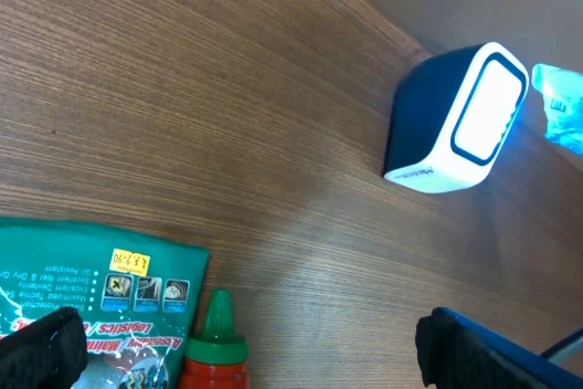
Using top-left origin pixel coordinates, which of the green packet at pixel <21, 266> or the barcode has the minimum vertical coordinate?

the barcode

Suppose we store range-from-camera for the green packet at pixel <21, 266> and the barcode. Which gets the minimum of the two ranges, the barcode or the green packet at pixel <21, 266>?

the green packet

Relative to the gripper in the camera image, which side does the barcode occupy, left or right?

right

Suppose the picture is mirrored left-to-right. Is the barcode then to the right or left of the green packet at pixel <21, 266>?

left

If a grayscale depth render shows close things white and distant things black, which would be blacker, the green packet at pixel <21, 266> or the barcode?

the barcode

